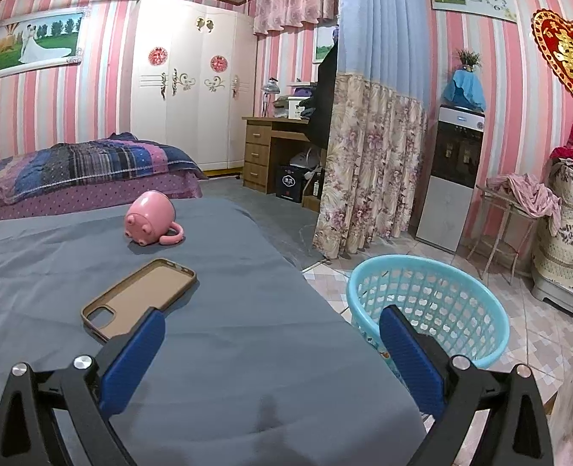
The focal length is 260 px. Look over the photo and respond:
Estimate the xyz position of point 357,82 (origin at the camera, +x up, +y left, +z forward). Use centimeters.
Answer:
(66.5, -32.5, 99.9)

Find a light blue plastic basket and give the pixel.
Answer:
(432, 305)

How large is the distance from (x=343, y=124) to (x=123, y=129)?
257.8cm

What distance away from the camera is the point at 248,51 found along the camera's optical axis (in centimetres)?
271.1

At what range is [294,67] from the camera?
2.54 metres

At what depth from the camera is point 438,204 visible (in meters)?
1.65

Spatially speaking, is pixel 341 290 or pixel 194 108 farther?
pixel 194 108

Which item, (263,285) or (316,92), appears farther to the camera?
(316,92)

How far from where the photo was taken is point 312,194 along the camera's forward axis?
7.397 feet

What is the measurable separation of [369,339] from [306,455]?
147 millimetres

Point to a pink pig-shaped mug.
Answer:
(151,218)

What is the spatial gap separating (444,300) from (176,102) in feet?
9.35

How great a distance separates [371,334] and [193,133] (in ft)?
9.49

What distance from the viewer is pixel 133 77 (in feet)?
6.28

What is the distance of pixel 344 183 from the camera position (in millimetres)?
1187

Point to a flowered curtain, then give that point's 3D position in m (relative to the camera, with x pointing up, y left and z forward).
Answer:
(368, 164), at (0.338, -0.409, 1.233)

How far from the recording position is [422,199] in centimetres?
183.5

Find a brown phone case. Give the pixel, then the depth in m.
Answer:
(140,298), 0.264 m

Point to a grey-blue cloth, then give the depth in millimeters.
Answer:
[227,356], 218 millimeters

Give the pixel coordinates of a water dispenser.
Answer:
(453,177)

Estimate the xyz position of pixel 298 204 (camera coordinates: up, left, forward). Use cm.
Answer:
(25.0, -10.6, 230.3)

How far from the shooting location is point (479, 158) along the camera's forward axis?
138.8 cm

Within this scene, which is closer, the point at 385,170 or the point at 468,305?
the point at 468,305
